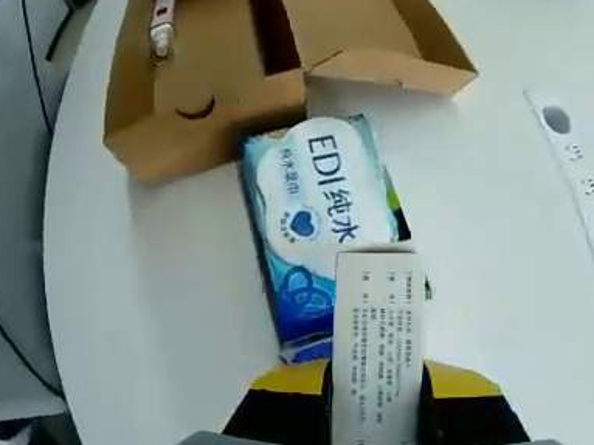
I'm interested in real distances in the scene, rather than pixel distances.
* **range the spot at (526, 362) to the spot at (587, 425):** 12 cm
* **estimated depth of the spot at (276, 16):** 26 cm
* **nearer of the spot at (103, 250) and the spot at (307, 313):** the spot at (307, 313)
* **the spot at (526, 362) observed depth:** 21 cm
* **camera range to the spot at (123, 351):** 25 cm
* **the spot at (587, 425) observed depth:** 18 cm
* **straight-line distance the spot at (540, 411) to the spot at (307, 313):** 23 cm
